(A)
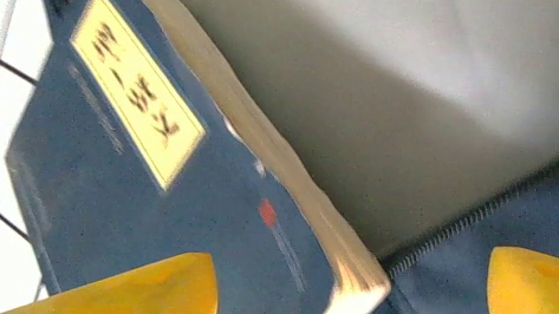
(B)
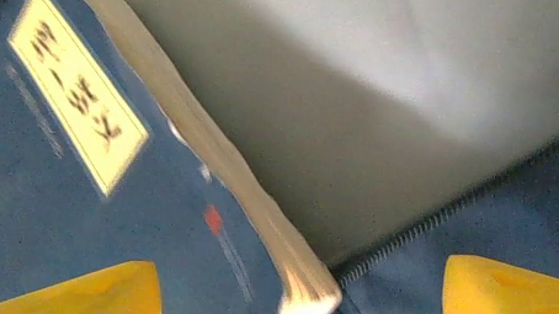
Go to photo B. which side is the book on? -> left
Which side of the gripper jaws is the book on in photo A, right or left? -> left
